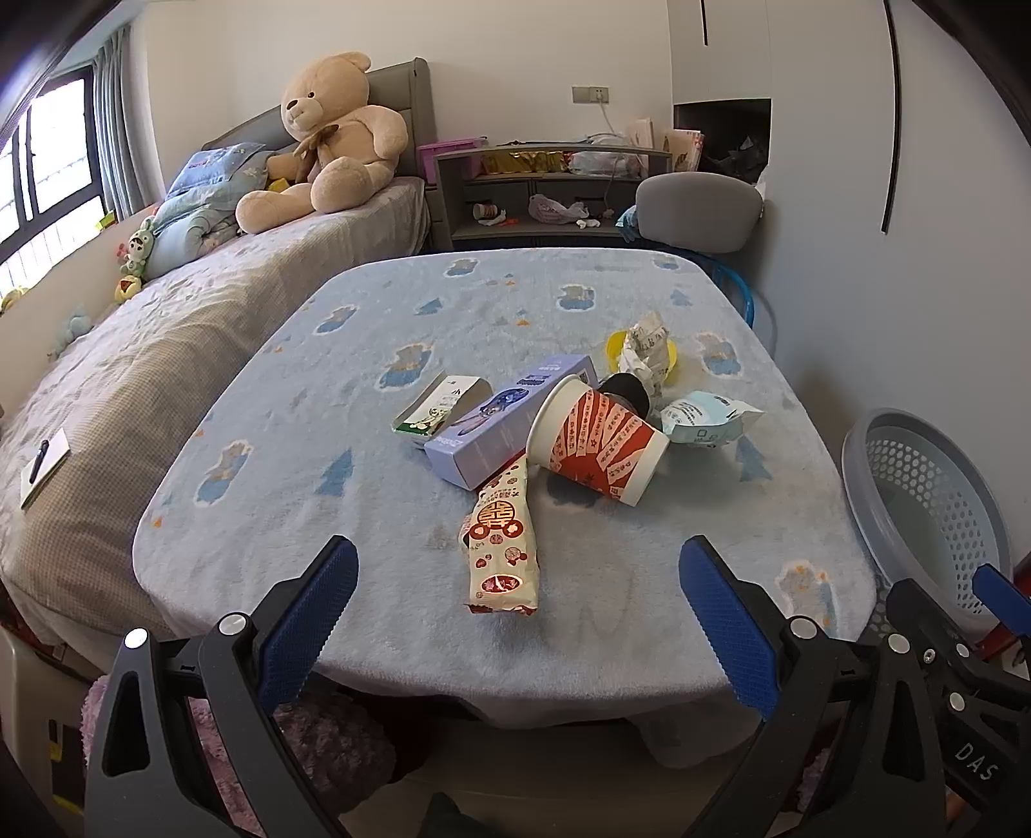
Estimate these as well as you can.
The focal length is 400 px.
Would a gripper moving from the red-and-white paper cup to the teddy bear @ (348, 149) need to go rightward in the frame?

No.

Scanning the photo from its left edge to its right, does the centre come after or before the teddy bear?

After.

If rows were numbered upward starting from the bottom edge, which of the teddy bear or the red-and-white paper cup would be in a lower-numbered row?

The red-and-white paper cup.

